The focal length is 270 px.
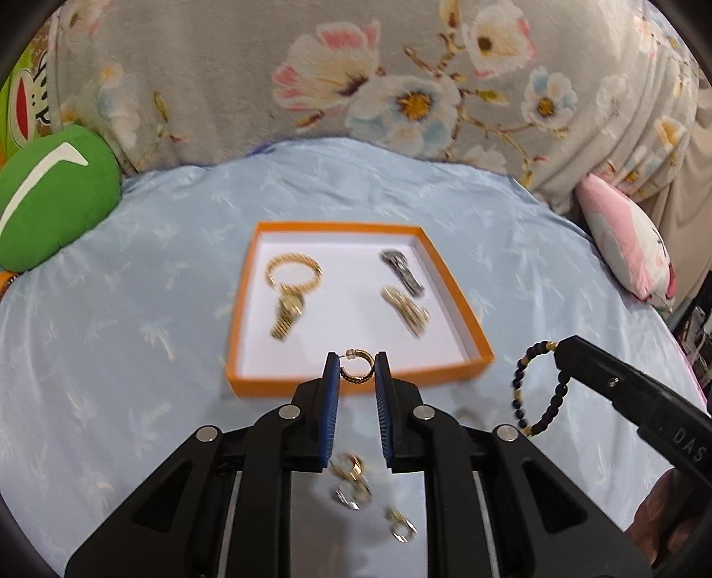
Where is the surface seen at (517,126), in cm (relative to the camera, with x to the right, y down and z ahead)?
(35.3, -35.4, 44.2)

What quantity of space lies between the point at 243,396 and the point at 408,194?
38.4 cm

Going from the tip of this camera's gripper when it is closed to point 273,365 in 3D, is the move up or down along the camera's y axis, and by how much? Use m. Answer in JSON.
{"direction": "down", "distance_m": 0.028}

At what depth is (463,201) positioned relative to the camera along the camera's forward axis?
1.463 feet

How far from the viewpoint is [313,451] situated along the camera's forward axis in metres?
0.067

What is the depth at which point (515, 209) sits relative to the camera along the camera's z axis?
49.7cm

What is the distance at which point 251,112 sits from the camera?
0.393 meters

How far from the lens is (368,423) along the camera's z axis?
0.183 metres

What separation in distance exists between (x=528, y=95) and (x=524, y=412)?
585mm

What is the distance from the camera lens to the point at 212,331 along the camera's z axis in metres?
0.221

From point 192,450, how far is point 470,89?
1.967 ft

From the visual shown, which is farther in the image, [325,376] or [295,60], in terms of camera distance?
[295,60]

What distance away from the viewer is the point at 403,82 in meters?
0.379

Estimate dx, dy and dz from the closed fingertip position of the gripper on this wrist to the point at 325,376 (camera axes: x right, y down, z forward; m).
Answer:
(-0.012, -0.001, -0.030)

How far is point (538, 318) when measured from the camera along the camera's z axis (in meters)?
0.288

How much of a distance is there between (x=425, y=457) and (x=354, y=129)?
1.736ft

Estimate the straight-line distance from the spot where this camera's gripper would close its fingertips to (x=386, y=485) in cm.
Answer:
10.2

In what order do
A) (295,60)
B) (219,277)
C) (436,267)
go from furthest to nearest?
1. (295,60)
2. (436,267)
3. (219,277)

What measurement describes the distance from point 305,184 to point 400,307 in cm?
27.0

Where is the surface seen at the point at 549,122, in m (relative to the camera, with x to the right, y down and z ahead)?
(0.441, -0.377, 0.418)

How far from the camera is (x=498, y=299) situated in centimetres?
30.9

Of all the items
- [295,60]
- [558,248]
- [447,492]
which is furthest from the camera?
[558,248]

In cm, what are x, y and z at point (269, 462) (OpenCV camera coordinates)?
(-2.2, 4.4, 5.7)

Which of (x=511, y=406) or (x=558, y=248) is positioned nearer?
(x=511, y=406)

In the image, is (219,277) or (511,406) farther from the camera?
(219,277)

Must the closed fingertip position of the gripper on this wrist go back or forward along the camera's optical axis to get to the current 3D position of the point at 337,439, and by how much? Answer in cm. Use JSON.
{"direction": "forward", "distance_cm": 4.0}

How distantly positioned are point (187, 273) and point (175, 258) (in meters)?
0.037
